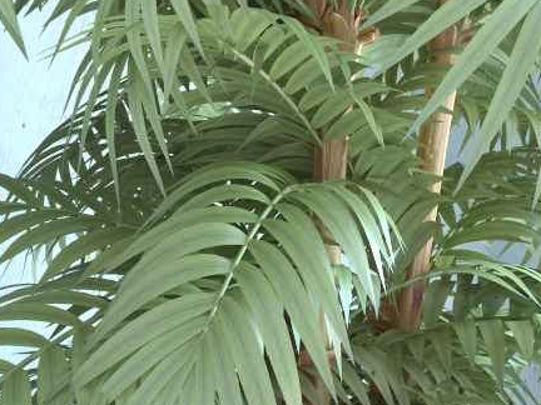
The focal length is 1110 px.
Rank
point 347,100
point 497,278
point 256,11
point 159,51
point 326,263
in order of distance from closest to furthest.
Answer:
1. point 159,51
2. point 256,11
3. point 326,263
4. point 347,100
5. point 497,278

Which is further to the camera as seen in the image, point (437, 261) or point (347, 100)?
point (437, 261)

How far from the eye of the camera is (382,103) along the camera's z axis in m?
0.89

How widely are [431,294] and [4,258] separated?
367mm

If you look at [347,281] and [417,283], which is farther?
[417,283]

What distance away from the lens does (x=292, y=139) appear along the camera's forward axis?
2.77 ft

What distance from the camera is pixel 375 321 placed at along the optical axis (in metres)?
0.97

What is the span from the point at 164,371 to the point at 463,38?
0.40 metres

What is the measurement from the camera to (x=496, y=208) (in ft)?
3.29

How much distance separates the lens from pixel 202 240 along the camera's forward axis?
2.15 ft

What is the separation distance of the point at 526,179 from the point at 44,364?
0.56 metres

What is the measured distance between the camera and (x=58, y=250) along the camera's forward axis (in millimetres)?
1939

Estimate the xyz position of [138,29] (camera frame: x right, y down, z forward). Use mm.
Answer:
(-72, -94, 597)

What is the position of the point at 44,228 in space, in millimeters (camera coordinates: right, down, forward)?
(-154, 17, 753)

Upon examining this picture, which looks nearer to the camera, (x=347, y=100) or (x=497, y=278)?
(x=347, y=100)

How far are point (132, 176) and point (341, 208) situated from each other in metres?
0.32

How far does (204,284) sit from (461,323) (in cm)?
21

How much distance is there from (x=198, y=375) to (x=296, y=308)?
0.07 metres

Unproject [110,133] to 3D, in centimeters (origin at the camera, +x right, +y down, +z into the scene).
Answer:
(-10, -4, 70)

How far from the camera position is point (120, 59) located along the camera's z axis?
2.35 feet

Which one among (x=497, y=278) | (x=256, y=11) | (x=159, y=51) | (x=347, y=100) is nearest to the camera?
(x=159, y=51)

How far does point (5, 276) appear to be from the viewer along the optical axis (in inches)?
74.4

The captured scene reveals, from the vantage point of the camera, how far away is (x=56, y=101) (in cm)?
190
